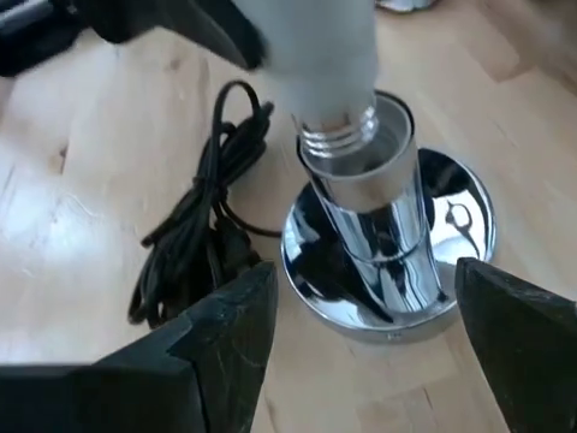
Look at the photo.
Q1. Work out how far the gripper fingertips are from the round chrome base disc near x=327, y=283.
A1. 7 cm

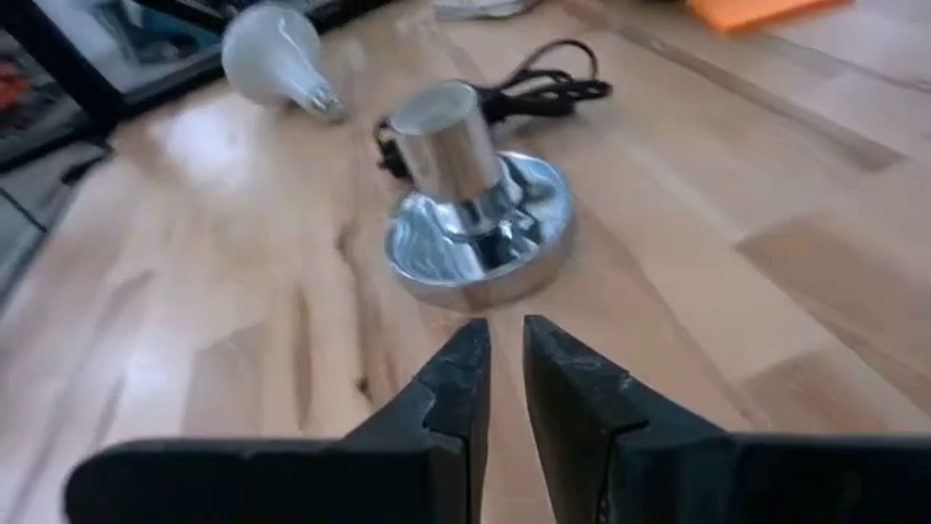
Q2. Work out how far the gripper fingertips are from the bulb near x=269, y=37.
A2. 42 cm

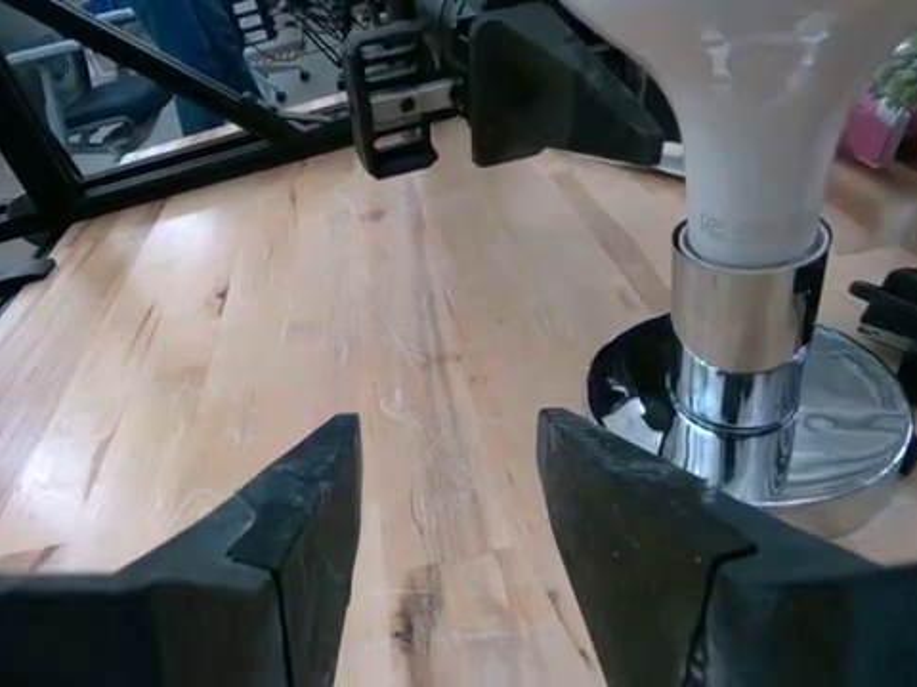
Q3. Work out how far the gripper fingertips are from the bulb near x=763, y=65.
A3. 10 cm

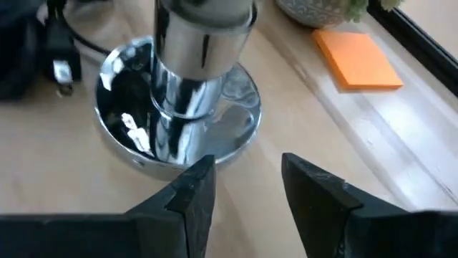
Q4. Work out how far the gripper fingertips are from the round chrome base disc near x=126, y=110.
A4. 7 cm

